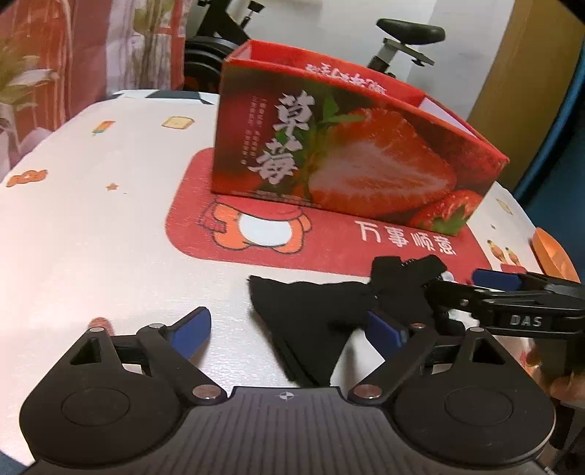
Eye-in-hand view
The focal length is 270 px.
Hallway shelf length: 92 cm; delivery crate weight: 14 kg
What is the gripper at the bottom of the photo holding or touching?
Dark, soft fabric
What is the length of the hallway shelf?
The hallway shelf is 92 cm long.
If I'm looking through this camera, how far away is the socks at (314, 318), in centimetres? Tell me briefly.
Its depth is about 17.8 cm.
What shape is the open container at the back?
It is rectangular, with straight sides and an open top.
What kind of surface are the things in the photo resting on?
They are on a pale table or tablecloth with colourful printed patterns.
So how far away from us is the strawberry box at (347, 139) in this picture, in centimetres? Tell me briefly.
Approximately 21.4 cm.
